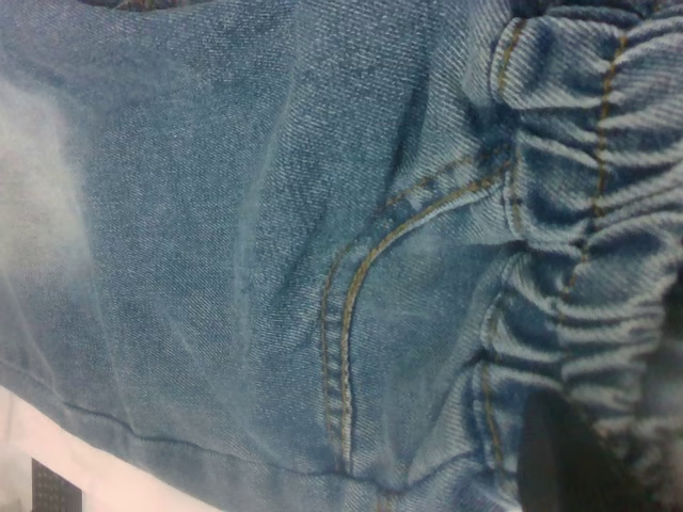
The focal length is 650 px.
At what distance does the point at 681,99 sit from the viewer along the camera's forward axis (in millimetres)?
114
